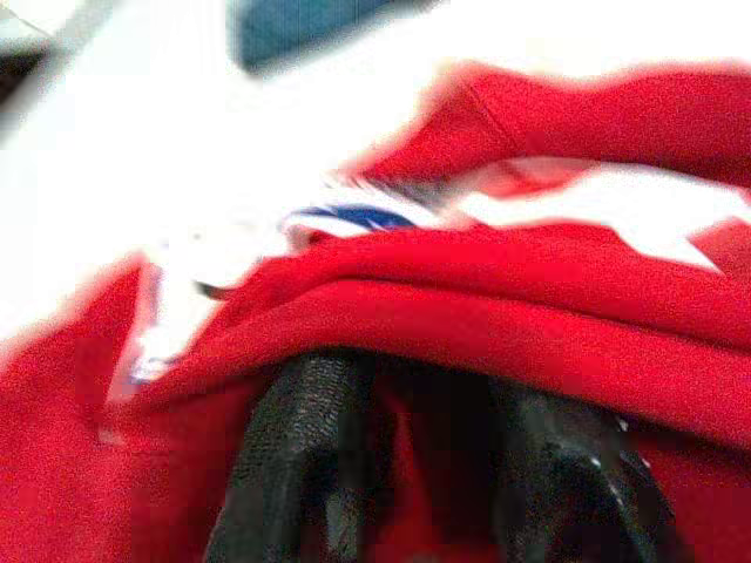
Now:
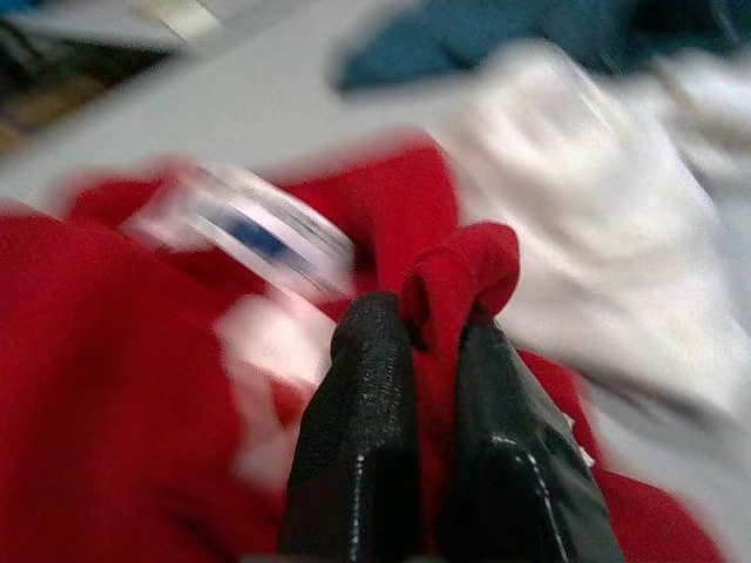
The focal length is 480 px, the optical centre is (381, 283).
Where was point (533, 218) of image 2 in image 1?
hidden
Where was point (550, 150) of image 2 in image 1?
hidden
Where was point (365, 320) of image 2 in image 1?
on the gripper
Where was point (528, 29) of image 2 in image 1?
out of view
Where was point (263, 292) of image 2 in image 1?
hidden
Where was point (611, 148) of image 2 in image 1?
hidden
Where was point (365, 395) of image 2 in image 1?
on the gripper
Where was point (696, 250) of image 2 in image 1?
out of view
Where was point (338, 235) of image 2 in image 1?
hidden
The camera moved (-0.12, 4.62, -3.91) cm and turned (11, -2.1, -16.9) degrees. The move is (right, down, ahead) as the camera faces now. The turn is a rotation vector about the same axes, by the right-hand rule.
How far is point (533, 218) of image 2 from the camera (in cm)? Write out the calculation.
In image 1: hidden, so can't triangulate
Depth by eye ≈ 17.0 cm
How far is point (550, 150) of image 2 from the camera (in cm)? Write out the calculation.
In image 1: hidden, so can't triangulate
Depth by eye ≈ 17.4 cm
